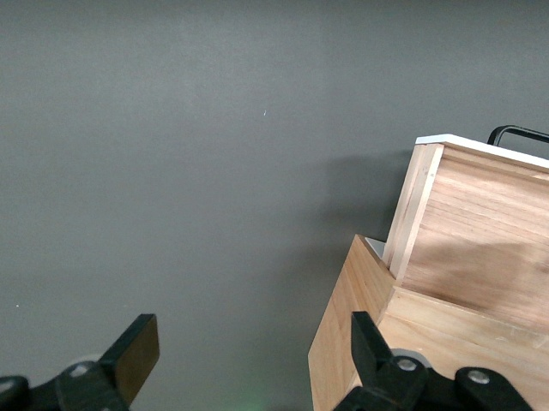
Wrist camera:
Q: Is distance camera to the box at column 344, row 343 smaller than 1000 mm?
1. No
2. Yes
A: 2
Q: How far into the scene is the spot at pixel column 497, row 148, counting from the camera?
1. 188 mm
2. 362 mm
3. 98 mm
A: 2
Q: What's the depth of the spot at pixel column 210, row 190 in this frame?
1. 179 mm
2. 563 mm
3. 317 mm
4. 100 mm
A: 2
